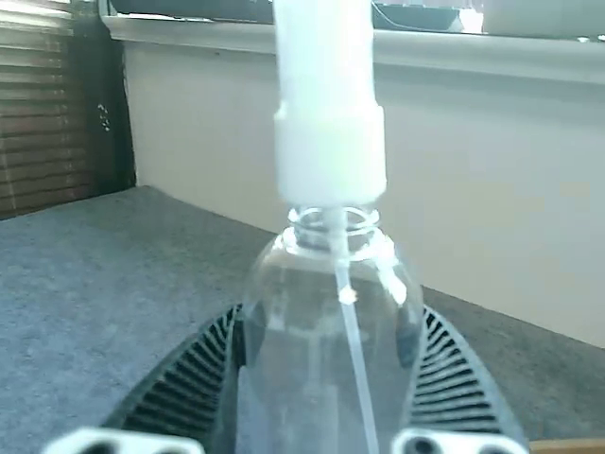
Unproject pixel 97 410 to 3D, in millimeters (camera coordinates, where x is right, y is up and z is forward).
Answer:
(-158, -134, 314)

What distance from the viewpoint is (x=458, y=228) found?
1.492ft

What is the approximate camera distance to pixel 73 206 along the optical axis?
2.138ft

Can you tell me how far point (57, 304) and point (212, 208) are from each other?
0.28 m

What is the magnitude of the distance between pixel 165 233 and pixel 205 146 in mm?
146

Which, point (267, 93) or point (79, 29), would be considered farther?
point (79, 29)

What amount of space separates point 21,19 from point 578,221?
73.7 centimetres

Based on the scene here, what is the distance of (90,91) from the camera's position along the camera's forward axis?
2.260ft

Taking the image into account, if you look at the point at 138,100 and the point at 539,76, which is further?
the point at 138,100

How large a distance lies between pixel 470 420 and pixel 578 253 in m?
0.38

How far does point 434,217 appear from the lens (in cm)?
46.5

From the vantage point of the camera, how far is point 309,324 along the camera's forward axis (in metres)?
0.10

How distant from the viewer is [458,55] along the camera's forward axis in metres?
0.39

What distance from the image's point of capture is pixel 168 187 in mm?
719

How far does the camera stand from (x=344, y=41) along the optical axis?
86mm

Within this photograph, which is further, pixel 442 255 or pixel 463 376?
pixel 442 255
